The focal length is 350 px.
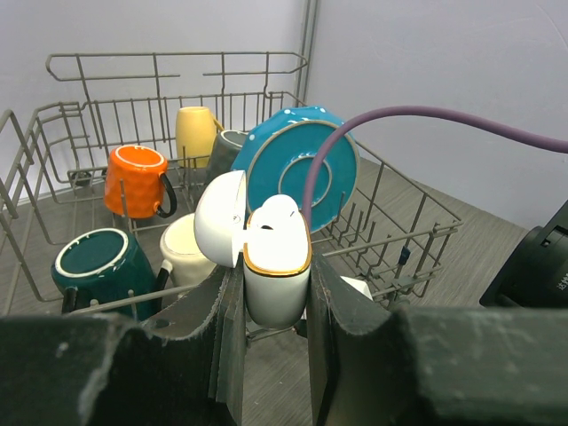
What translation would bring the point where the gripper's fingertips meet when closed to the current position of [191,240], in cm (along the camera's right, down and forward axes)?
(-9.6, 0.8, 22.1)

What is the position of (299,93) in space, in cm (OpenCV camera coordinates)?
(4.2, -35.2, 100.8)

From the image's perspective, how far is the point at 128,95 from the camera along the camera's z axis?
0.669 metres

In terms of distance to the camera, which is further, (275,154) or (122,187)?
(122,187)

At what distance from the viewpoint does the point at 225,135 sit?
572mm

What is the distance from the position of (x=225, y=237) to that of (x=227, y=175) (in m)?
0.033

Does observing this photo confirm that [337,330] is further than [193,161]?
No

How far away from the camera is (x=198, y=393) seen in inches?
2.40

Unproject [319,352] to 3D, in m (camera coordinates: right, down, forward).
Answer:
(0.008, 0.034, 0.085)

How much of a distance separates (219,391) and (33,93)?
67.5cm

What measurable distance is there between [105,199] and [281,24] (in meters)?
0.620

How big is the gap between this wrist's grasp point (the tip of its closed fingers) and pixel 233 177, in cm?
4.2

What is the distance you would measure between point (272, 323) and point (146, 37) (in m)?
0.697

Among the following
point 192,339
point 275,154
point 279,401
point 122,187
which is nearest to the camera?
point 192,339

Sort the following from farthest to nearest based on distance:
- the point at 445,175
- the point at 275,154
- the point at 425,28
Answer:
the point at 445,175 > the point at 425,28 > the point at 275,154

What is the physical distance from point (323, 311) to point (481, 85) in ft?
2.570

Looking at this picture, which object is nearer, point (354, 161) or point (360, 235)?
point (354, 161)

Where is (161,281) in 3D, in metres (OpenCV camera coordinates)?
(-0.127, 0.069, 0.358)

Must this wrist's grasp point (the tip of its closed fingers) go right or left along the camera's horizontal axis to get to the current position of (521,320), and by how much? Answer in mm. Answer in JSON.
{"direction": "right", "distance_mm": 27}

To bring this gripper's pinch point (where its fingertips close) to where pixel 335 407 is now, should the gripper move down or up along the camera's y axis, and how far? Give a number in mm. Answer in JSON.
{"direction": "down", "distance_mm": 22}

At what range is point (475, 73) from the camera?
70.1cm

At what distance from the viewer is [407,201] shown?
2.425ft

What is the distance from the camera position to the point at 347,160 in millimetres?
480

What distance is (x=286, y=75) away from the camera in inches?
37.77

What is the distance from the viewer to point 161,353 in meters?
0.045

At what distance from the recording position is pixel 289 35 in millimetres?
898

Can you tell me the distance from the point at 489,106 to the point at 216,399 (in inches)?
31.68
